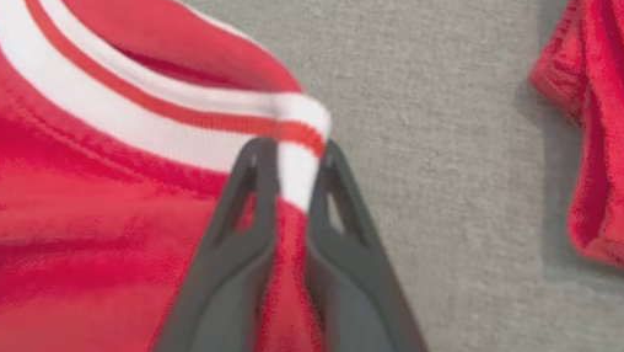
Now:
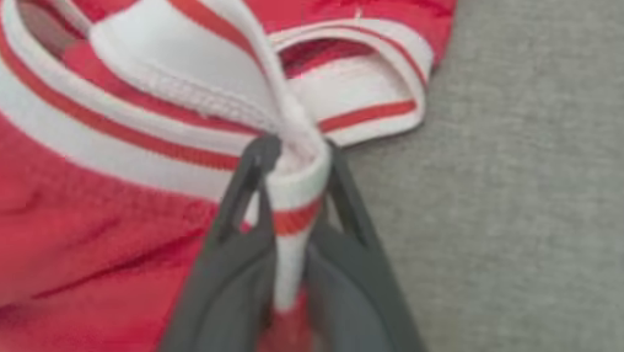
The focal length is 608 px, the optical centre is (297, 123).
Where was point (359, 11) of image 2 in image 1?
hidden
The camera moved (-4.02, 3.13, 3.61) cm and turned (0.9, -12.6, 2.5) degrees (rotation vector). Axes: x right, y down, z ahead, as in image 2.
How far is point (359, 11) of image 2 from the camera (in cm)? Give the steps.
Same point in image 1: hidden, so can't triangulate
Estimated depth: about 16.4 cm
